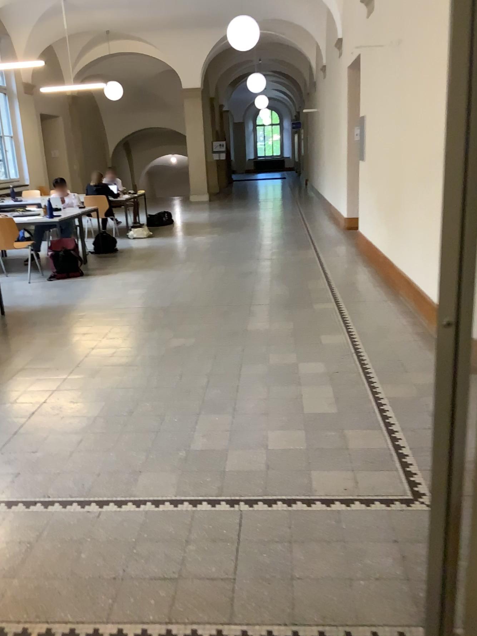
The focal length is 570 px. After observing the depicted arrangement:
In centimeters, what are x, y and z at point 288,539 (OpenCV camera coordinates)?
(19, 85, 223)

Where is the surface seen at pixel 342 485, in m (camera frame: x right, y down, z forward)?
(0.46, 0.75, 2.57)

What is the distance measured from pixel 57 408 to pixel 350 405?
175cm

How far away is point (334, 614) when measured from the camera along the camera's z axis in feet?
6.15

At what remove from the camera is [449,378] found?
1206 mm

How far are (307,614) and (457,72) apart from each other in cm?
165

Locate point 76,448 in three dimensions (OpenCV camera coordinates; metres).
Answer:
(-0.84, 0.68, 3.00)

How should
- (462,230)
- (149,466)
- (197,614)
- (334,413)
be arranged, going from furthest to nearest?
1. (334,413)
2. (149,466)
3. (197,614)
4. (462,230)

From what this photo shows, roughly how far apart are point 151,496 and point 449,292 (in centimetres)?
183

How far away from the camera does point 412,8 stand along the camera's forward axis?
15.3ft

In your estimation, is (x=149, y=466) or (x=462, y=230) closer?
(x=462, y=230)

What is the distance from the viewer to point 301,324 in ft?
15.8

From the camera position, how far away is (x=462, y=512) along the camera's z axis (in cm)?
116

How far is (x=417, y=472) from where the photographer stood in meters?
2.62

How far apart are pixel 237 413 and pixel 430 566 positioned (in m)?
2.06

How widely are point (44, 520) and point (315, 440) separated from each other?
1355mm

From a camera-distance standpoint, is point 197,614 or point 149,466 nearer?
point 197,614

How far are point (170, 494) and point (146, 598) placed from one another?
2.03 ft

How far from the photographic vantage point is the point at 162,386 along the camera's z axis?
3.74 m

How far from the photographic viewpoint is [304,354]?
4.19m

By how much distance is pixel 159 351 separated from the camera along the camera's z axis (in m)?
4.37

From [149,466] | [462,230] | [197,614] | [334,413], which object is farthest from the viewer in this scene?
[334,413]
